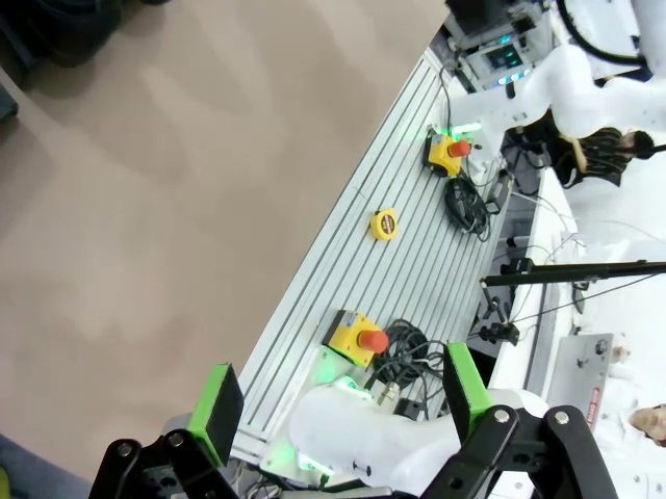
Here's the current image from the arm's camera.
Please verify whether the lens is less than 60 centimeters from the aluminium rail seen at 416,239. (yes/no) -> No.
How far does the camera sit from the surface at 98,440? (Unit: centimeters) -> Maybe 30.3 centimeters.
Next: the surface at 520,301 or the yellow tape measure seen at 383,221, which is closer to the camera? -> The yellow tape measure seen at 383,221 is nearer.
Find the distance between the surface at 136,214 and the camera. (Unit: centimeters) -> Estimated at 34.9 centimeters.
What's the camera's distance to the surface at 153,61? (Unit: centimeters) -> Roughly 35.6 centimeters.
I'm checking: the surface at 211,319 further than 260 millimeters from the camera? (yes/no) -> Yes.
